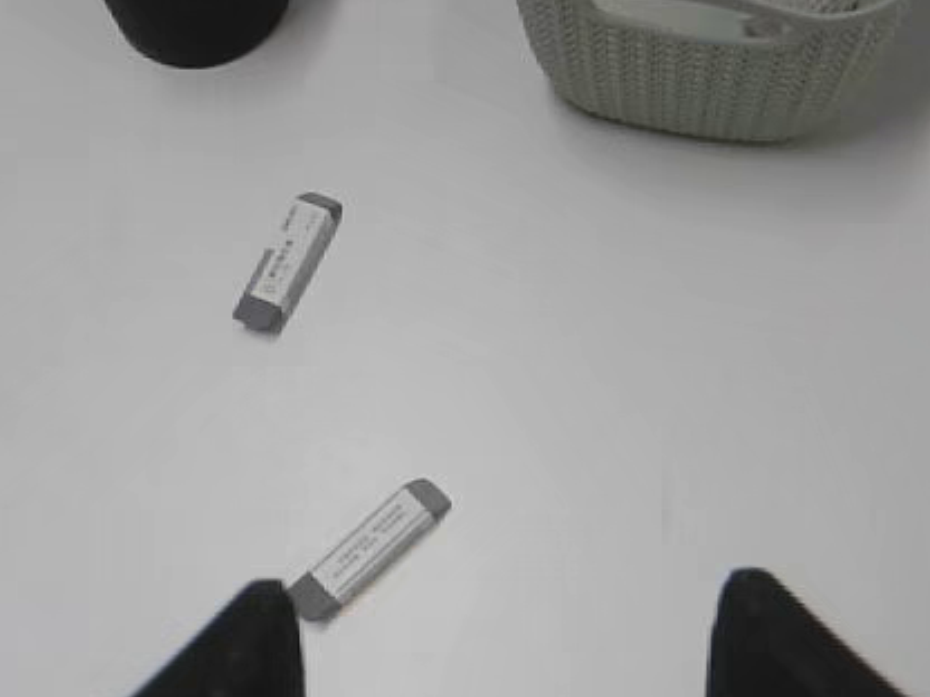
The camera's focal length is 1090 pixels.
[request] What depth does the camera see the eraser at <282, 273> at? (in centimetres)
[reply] 41.9 centimetres
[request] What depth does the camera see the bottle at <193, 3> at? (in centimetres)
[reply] 43.3 centimetres
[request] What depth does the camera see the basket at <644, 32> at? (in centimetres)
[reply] 37.0 centimetres
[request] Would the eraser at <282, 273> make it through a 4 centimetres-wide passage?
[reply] Yes
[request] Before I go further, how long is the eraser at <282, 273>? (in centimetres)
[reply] 6.1 centimetres
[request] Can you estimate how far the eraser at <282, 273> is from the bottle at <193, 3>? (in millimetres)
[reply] 115 millimetres
